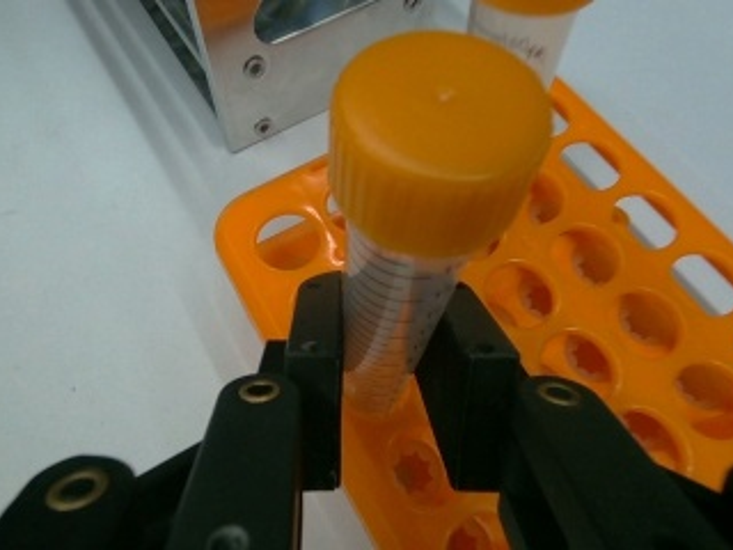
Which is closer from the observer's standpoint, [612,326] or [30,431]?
[612,326]

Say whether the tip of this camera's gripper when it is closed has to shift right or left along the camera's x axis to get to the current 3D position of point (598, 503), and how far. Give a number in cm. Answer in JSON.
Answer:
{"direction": "right", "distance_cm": 2.3}

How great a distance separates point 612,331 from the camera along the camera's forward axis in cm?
13.1

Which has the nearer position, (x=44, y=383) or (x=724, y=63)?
(x=44, y=383)

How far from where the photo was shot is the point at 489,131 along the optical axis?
40mm

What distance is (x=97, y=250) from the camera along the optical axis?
184 millimetres

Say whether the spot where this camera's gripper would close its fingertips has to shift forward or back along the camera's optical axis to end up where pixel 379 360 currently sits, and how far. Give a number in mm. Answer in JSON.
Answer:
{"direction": "back", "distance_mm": 34}

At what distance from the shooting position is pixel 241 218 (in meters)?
0.14

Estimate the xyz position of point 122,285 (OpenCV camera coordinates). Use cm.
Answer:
(-9.1, 0.4, 17.9)

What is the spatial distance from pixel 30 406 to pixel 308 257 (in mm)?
111

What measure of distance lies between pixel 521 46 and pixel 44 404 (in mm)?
175

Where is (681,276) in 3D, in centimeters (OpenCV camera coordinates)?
(11.8, 0.0, 19.5)

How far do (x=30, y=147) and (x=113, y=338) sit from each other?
0.10 metres

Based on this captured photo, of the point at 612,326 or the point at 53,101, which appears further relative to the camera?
the point at 53,101

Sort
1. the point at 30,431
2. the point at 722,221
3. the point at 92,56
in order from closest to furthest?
1. the point at 30,431
2. the point at 722,221
3. the point at 92,56

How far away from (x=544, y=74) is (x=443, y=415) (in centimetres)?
5.4

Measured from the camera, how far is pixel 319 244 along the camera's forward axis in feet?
0.46

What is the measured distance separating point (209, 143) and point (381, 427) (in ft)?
0.50

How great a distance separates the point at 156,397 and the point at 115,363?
0.066 feet

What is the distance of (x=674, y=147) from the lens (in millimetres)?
221

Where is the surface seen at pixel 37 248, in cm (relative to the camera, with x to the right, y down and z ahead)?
(-12.8, -1.0, 18.3)

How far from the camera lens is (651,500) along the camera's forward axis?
0.05 m

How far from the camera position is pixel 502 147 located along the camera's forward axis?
0.128 ft

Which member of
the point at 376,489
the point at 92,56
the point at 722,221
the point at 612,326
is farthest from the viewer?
the point at 92,56

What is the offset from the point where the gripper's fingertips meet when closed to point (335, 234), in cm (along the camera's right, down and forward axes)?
(-0.9, -2.0, 2.5)

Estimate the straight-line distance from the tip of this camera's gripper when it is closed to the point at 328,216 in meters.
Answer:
0.04

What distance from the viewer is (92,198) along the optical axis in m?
0.19
